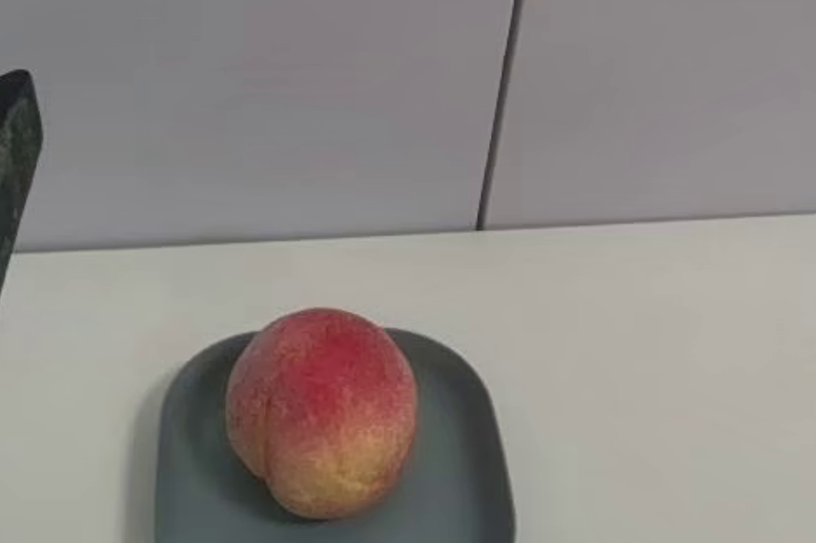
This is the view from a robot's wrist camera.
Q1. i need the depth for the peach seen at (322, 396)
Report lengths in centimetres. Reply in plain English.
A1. The distance from the camera to the peach seen at (322, 396) is 39.9 cm.

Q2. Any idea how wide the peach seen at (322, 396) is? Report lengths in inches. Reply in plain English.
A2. Measured across, the peach seen at (322, 396) comes to 2.7 in.

